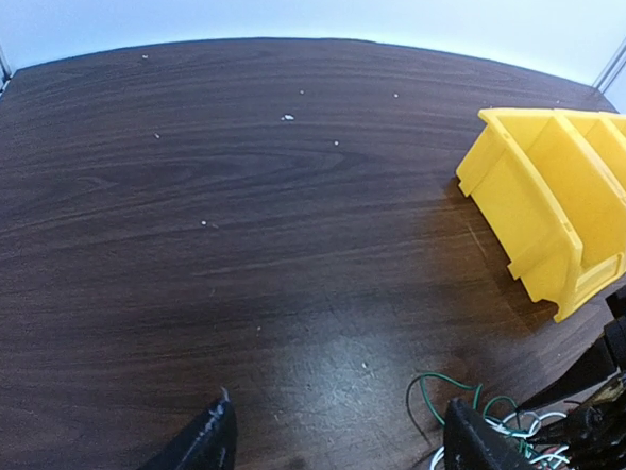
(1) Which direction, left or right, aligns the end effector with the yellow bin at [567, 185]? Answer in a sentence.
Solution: To reach the yellow bin, the hand has to go right.
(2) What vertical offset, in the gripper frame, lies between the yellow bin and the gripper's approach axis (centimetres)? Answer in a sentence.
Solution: The vertical component of the yellow bin's offset from the gripper axis, in the wrist image, is 0.3 cm up.
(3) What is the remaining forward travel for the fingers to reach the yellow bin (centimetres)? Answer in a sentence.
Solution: Along where the gripper points, the separation between its tips and the yellow bin is 24.5 cm.
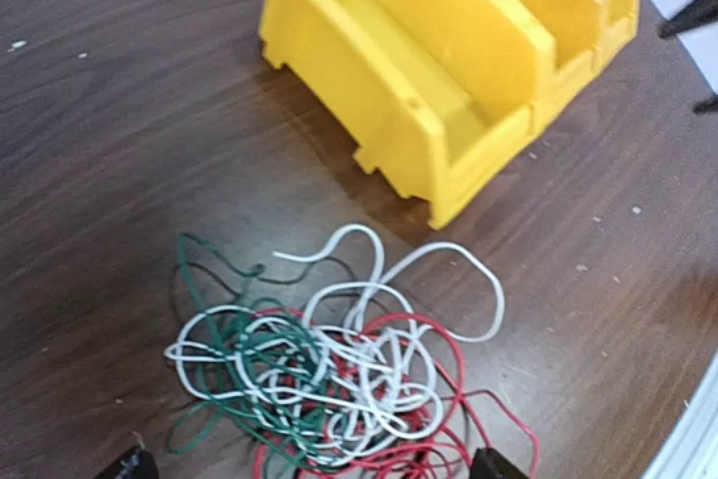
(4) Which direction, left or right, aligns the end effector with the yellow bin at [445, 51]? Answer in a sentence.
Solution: To reach the yellow bin, the hand has to go right.
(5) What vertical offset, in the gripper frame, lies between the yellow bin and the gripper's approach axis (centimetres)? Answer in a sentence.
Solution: The vertical component of the yellow bin's offset from the gripper axis, in the wrist image, is 9.5 cm up.
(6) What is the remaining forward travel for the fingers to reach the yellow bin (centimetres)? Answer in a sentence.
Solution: Along where the gripper points, the separation between its tips and the yellow bin is 25.3 cm.
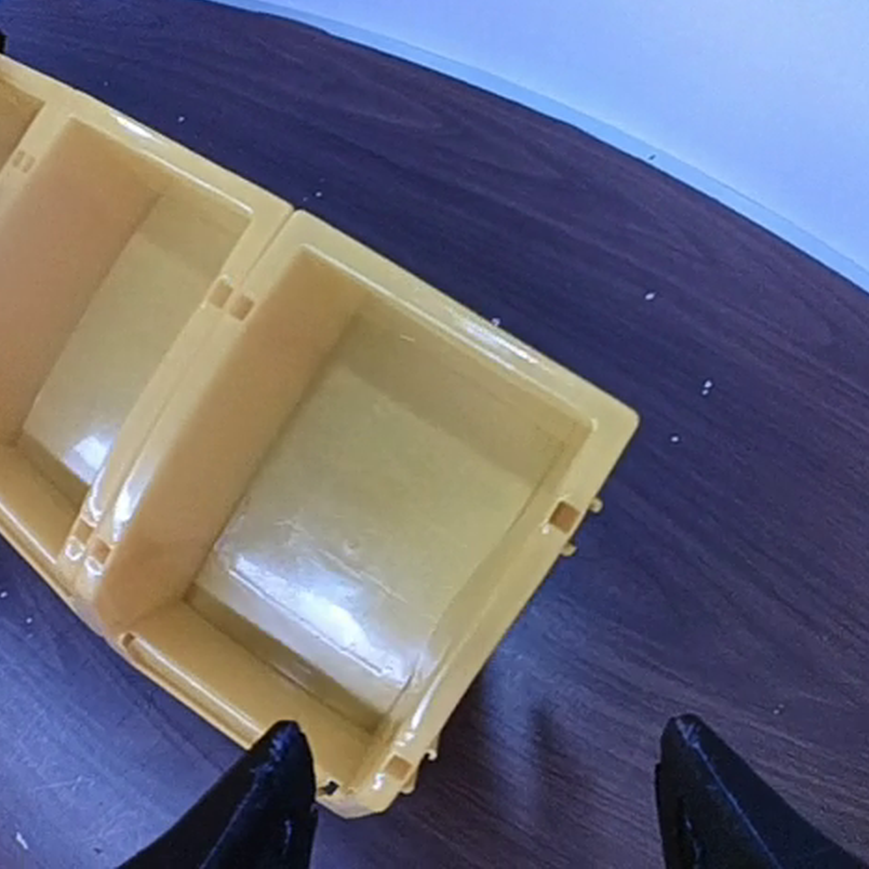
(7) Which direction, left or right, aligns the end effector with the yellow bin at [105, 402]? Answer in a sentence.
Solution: To reach the yellow bin, the hand has to go left.
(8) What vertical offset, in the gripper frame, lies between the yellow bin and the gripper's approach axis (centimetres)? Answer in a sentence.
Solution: The vertical component of the yellow bin's offset from the gripper axis, in the wrist image, is 0.8 cm up.
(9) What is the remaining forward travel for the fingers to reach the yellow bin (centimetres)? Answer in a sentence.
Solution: Along where the gripper points, the separation between its tips and the yellow bin is 13.1 cm.
